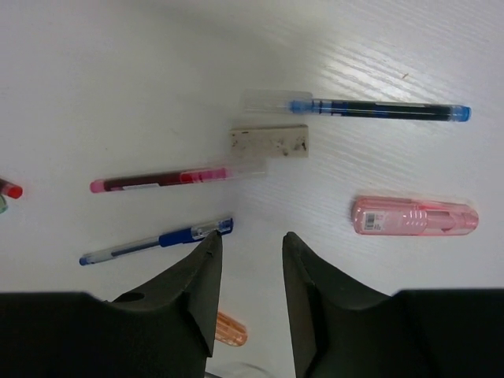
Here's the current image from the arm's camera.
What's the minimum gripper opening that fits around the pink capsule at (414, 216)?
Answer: Approximately 2.7 centimetres.
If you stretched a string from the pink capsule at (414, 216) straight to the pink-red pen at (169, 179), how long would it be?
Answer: Approximately 17.8 centimetres.
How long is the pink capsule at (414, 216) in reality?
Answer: Approximately 8.8 centimetres.
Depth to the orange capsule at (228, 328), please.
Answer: Approximately 28.2 centimetres.
